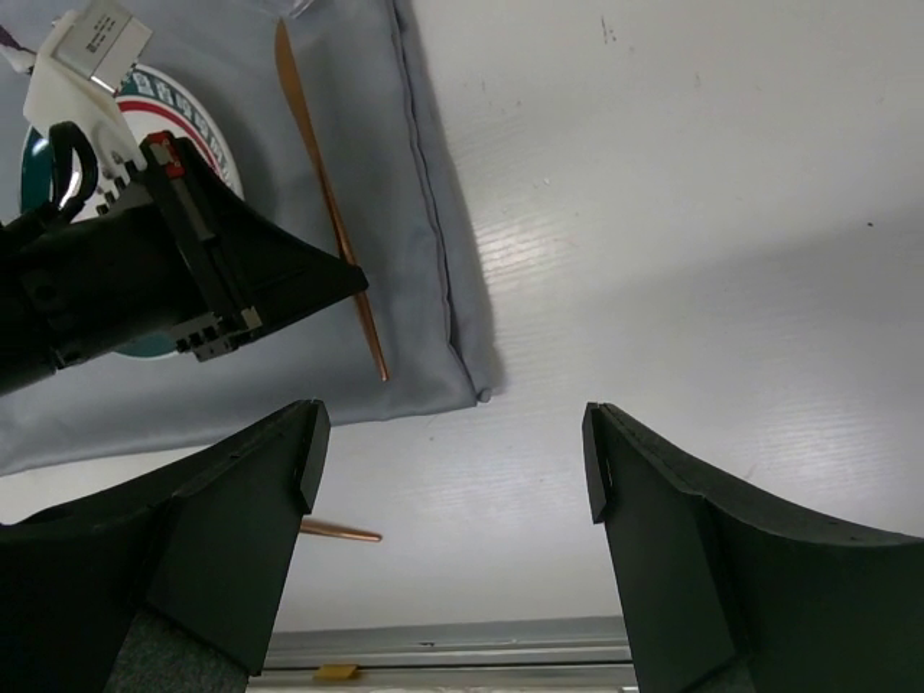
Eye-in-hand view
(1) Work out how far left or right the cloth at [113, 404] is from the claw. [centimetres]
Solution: I'd say 28.5 cm left.
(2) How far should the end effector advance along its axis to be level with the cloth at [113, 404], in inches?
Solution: Close to 6.6 in.
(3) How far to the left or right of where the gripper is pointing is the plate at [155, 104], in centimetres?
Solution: It's 20.9 cm left.
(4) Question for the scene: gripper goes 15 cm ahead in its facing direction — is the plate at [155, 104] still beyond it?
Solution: Yes.
